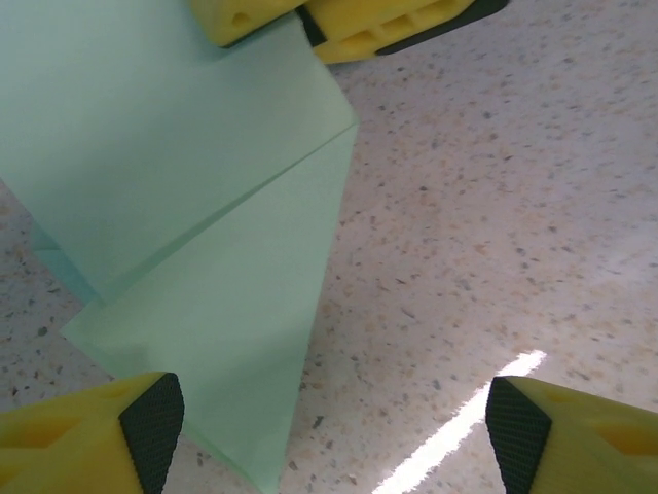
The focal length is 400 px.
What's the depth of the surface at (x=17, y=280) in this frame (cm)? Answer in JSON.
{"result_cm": 15.4}
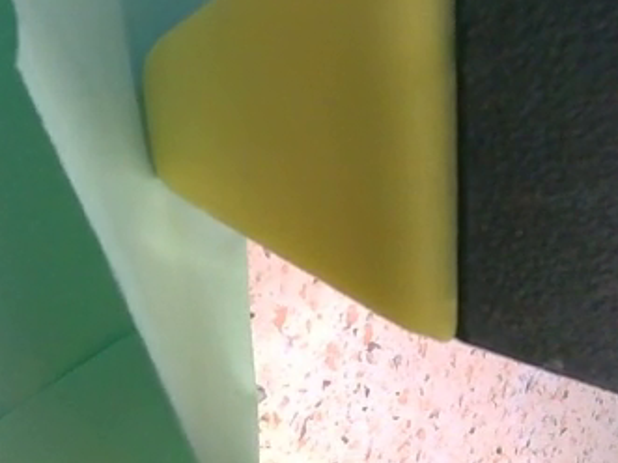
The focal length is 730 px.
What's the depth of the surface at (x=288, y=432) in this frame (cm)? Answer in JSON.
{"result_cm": 13.1}
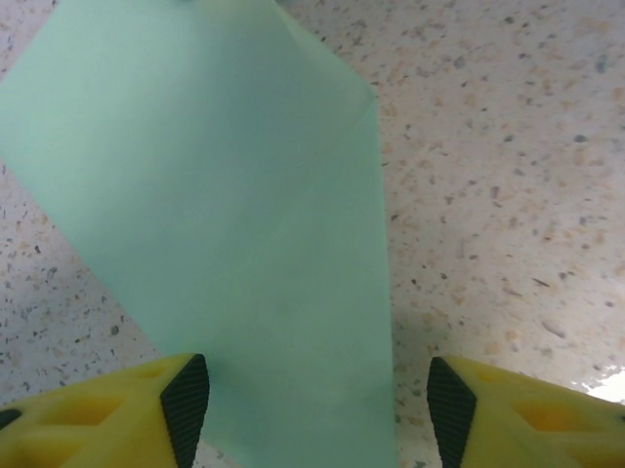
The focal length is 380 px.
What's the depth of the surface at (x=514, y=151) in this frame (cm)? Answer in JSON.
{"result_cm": 10.7}
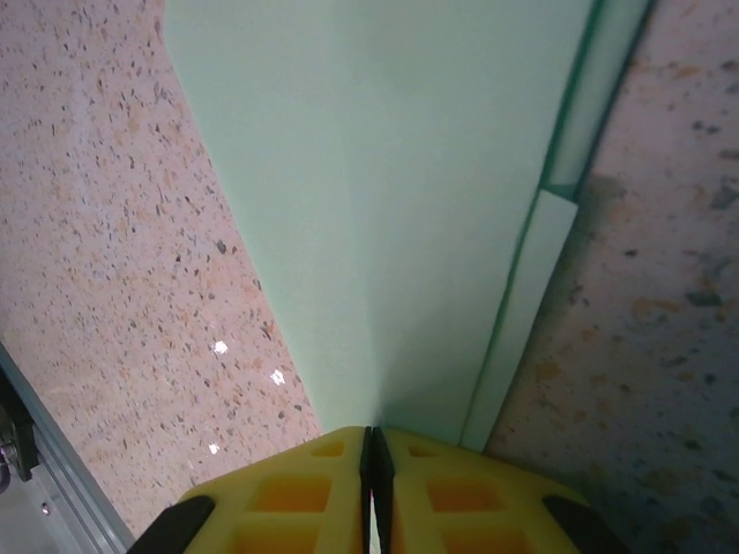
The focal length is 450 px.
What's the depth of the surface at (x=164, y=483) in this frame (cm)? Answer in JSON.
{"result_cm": 17.9}
